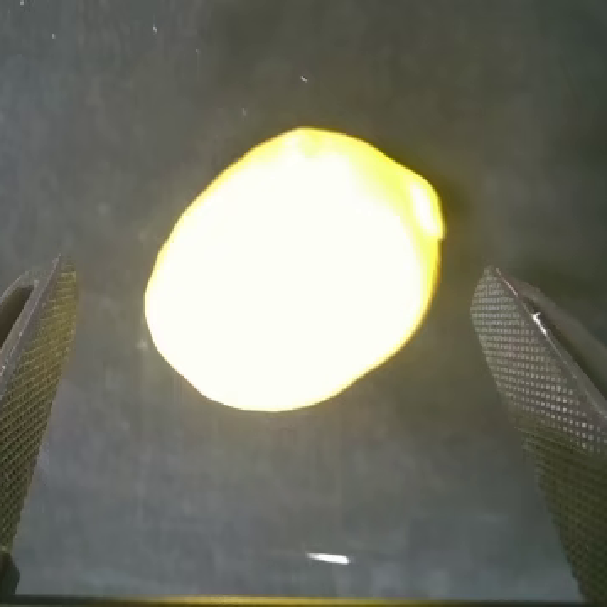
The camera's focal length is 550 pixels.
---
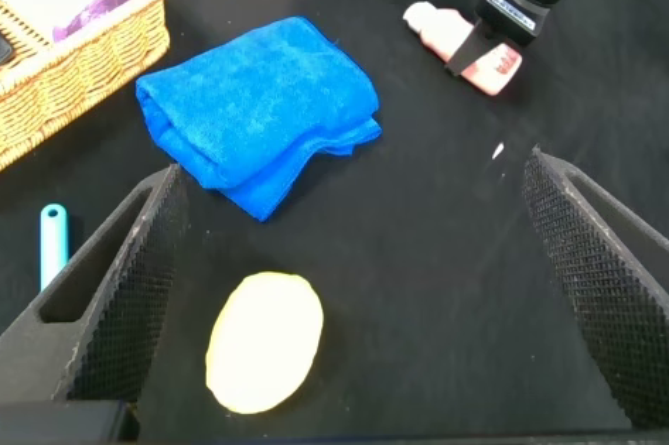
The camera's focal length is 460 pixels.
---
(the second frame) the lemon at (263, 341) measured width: 2.3 inches
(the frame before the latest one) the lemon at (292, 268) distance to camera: 5.0 inches
